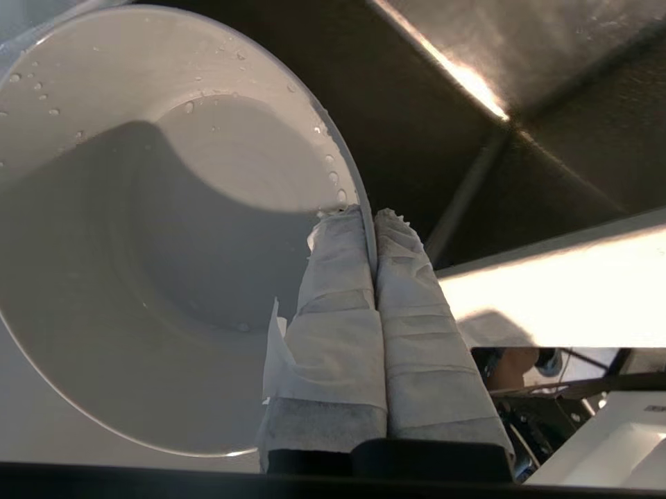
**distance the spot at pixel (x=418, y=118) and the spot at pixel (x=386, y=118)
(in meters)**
0.036 meters

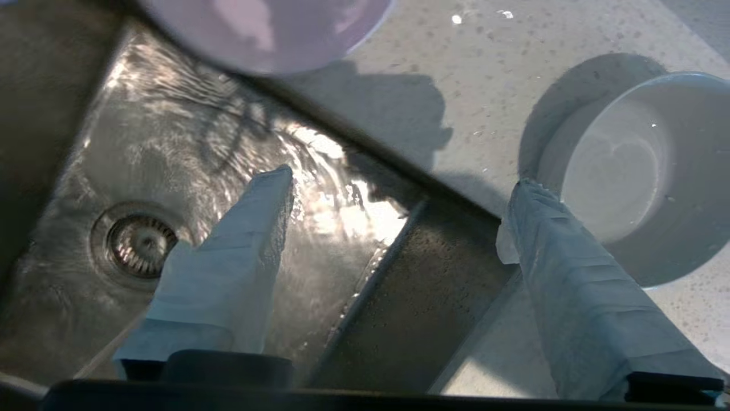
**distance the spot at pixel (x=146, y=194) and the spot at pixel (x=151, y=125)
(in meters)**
0.085 meters

